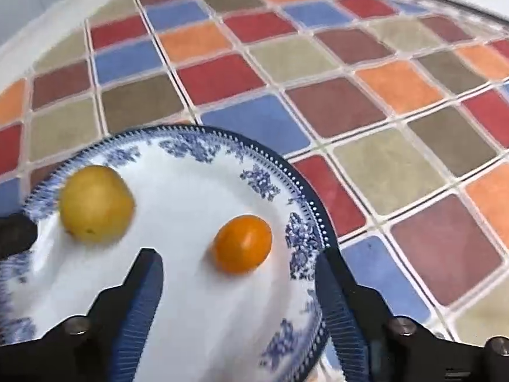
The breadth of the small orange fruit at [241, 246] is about 0.037 m.
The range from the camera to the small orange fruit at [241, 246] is 0.190 m.
